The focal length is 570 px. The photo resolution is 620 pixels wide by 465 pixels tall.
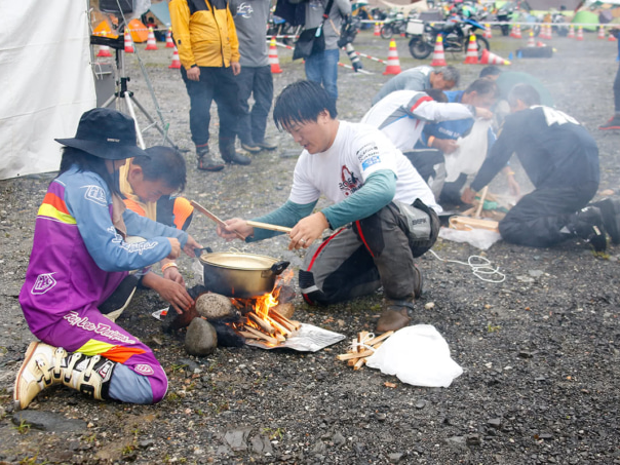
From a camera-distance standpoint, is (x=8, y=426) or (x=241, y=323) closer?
(x=8, y=426)

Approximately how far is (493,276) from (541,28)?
22011 mm

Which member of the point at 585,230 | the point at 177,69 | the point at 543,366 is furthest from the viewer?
the point at 177,69

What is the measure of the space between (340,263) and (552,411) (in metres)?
1.68

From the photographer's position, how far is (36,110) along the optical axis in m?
6.27

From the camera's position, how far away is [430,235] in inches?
151

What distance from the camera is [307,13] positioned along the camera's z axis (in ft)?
24.8

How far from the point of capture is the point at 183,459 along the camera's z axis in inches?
97.2

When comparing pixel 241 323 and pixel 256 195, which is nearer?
pixel 241 323

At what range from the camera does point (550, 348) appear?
3.54 metres

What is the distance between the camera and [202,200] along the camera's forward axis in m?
6.11

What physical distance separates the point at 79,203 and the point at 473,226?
3.95 meters

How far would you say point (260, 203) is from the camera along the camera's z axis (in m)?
6.05

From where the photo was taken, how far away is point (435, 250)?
5.27 m

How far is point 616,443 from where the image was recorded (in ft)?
8.65

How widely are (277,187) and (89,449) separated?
4.35m

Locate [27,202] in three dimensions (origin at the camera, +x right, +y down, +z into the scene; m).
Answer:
(-2.87, -0.30, 5.78)

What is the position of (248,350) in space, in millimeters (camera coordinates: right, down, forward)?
(-368, 711, 3439)

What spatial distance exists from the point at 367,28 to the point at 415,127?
70.0 feet

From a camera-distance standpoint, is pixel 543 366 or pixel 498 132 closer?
pixel 543 366

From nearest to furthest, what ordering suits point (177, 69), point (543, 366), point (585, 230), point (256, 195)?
point (543, 366)
point (585, 230)
point (256, 195)
point (177, 69)

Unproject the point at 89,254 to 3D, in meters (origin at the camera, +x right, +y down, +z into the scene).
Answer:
(-1.10, 0.11, 2.84)

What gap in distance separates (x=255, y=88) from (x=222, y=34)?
105 cm
